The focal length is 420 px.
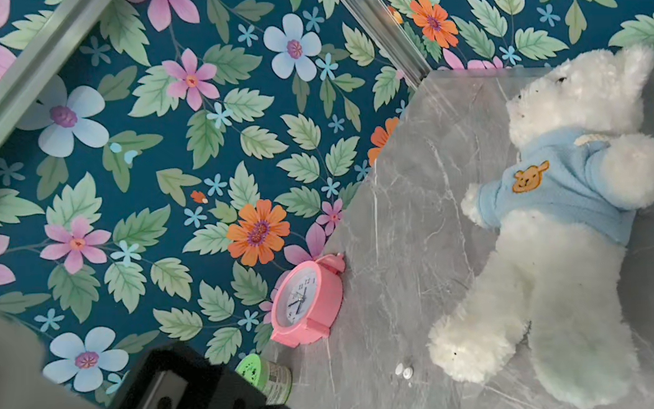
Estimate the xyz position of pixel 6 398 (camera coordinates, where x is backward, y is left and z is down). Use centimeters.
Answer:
(-9.8, 6.1, 3.6)

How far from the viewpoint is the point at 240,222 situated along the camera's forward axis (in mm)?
723

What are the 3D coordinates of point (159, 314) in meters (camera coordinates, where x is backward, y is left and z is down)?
(-0.700, 0.240, 0.159)

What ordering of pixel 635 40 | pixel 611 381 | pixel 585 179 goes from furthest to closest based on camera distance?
pixel 635 40
pixel 585 179
pixel 611 381

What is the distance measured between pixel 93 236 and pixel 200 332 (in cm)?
20.1

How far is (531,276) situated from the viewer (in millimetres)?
306

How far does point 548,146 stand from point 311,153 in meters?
0.470

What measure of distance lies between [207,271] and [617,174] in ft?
2.004

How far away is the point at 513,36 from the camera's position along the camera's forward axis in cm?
54.0

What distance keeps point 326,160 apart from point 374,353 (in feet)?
1.182

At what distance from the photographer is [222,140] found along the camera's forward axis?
2.265ft

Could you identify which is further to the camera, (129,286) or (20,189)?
(129,286)

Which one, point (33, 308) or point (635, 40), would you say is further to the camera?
point (33, 308)

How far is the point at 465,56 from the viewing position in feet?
2.137

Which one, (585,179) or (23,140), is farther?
(23,140)

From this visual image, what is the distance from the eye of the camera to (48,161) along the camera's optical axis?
61.4 centimetres

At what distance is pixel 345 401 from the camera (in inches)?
19.54

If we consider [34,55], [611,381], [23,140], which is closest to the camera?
[611,381]

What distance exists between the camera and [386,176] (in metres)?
0.675

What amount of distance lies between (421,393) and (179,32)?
0.534 metres

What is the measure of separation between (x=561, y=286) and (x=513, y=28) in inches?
14.95

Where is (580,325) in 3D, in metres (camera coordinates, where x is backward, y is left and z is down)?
(-0.229, -0.160, 0.070)

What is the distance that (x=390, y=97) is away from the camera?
79.0cm
